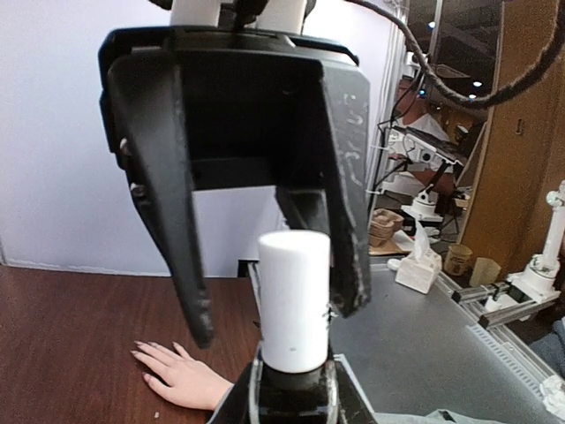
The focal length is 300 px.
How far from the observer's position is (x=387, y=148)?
2.294 ft

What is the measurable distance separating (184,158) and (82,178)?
676mm

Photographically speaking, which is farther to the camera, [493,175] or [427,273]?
[493,175]

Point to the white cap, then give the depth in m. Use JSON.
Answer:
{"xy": [294, 300], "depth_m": 0.057}

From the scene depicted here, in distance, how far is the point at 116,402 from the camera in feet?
1.050

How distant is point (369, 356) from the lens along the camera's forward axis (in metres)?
0.490

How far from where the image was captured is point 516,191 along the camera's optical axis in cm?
205.4

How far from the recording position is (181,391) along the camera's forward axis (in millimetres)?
344

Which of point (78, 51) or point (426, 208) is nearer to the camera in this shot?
point (78, 51)

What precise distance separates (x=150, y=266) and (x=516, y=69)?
117.85 inches

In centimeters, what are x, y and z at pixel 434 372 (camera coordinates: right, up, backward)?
(26.4, -27.5, -45.1)

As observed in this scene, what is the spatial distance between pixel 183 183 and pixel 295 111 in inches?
2.39

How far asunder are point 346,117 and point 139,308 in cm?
58.0

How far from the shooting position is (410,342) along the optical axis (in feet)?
1.738

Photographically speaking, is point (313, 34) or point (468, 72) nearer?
point (313, 34)

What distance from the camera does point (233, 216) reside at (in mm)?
702

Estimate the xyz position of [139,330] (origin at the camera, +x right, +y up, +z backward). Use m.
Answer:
(-0.273, -0.199, -0.469)

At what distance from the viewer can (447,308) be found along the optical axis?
25.56 inches

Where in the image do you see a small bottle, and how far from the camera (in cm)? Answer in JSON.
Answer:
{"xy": [292, 386], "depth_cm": 5.9}
